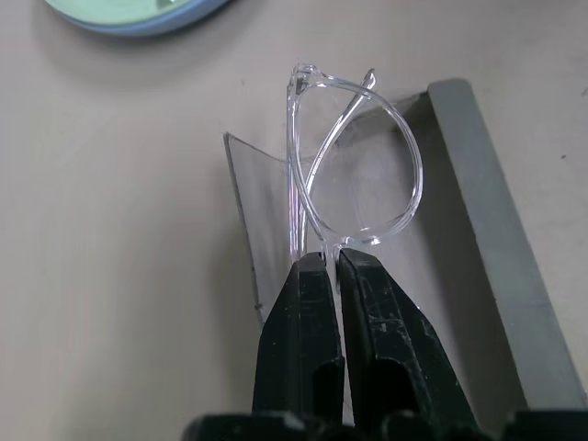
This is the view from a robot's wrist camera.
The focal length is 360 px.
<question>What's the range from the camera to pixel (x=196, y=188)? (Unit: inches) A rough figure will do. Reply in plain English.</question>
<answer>Measured from the camera, pixel (x=196, y=188) is 7 in away.</answer>
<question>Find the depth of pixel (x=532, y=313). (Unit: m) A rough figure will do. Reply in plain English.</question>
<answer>Pixel (x=532, y=313) lies at roughly 0.12 m from the camera.</answer>
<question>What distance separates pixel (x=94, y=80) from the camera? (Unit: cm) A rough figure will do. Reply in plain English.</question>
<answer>Pixel (x=94, y=80) sits 22 cm from the camera.</answer>
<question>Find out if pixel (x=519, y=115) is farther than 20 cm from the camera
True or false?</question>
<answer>false</answer>
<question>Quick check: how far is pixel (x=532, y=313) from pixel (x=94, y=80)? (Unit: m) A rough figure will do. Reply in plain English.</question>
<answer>Pixel (x=532, y=313) and pixel (x=94, y=80) sit about 0.25 m from each other.</answer>
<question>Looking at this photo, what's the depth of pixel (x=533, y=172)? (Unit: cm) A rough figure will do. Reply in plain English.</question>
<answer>From the viewpoint of this photo, pixel (x=533, y=172) is 15 cm away.</answer>
